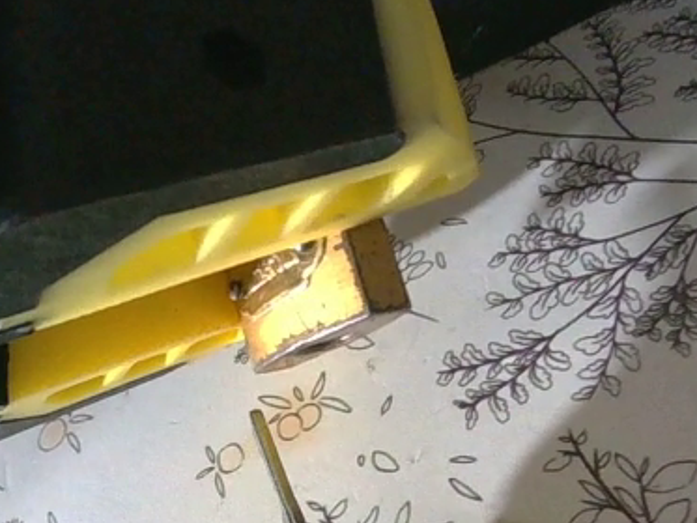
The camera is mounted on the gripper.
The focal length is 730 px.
From the camera, how far is point [466, 165]?
(A) 8.6 centimetres
(B) 16.2 centimetres
(C) 2.4 centimetres
(D) 4.6 centimetres
=> A
Between point [443, 230] and point [172, 131], which is at greater depth?
(A) point [172, 131]
(B) point [443, 230]
=> B
In this picture, how far from the camera is point [137, 363]?
(A) 6.9 centimetres
(B) 10.8 centimetres
=> B
From the camera, how far is point [333, 387]?
(A) 6.8 centimetres
(B) 12.5 centimetres
=> B
